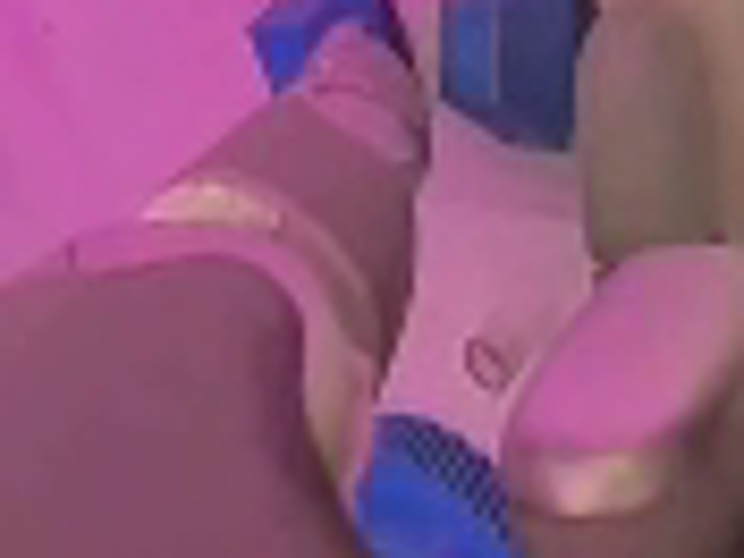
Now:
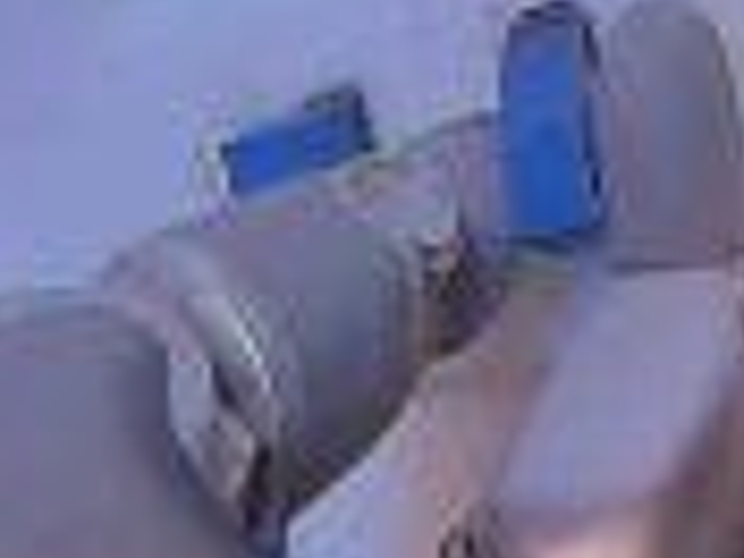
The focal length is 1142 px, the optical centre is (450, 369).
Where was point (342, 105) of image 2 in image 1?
out of view
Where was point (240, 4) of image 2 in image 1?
out of view
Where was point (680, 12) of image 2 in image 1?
out of view
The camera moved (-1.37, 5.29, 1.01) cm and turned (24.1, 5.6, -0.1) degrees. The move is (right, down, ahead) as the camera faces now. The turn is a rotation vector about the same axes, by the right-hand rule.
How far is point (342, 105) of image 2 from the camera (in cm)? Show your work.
In image 1: out of view, so can't triangulate
Estimated depth: about 15.2 cm
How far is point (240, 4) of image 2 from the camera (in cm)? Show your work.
In image 1: out of view, so can't triangulate
Estimated depth: about 16.5 cm
